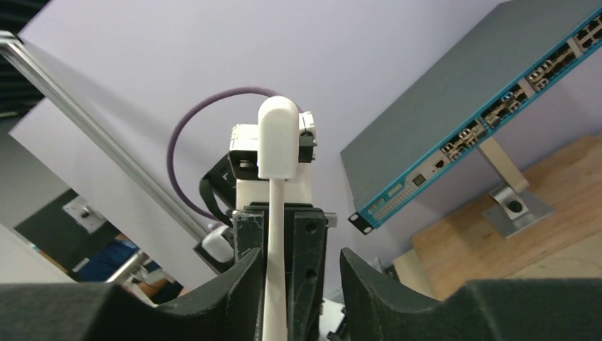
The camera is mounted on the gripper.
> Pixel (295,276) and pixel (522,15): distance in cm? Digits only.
56.0
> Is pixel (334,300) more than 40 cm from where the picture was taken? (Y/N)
Y
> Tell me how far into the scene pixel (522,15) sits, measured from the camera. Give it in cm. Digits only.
49.3
